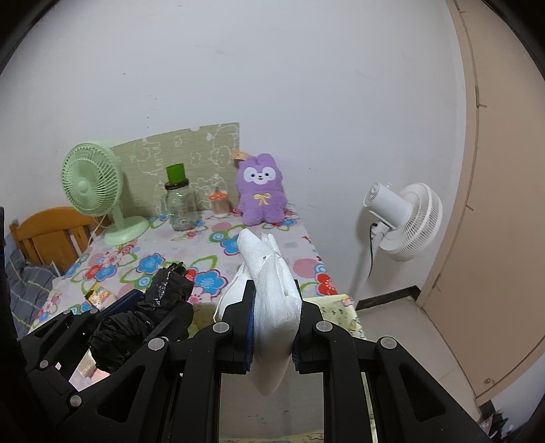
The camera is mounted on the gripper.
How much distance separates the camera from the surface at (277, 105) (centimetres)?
56.2 centimetres

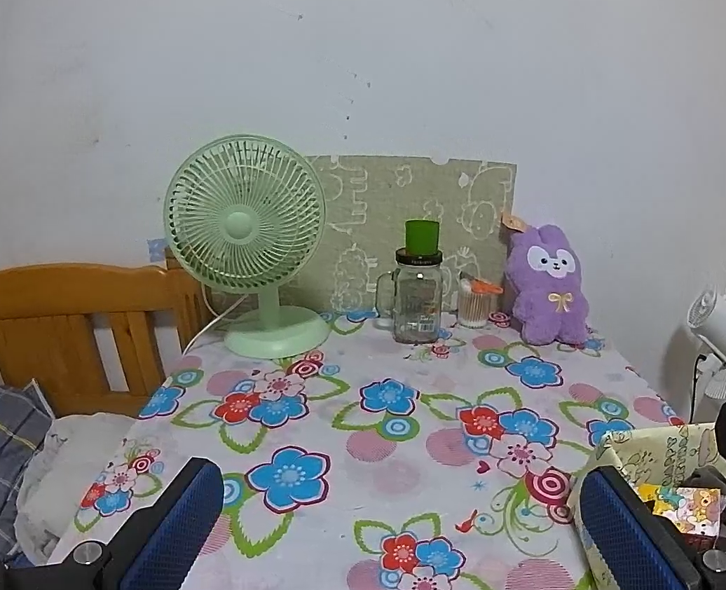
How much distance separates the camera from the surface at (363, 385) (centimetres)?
55.6 centimetres

